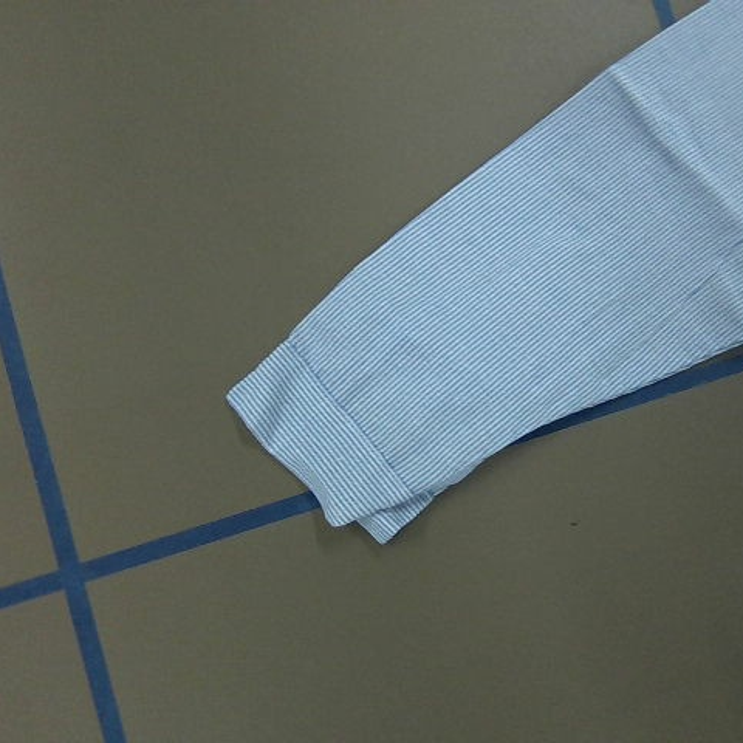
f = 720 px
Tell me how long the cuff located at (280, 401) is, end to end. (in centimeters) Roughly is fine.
Looks like 10 cm.
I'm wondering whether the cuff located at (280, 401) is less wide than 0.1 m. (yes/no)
yes
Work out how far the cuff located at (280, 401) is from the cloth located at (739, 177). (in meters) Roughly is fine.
roughly 0.29 m
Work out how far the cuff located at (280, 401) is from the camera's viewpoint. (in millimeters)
It's 378 mm away.
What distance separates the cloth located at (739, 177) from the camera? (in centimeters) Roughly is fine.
The camera is 42 cm from the cloth located at (739, 177).
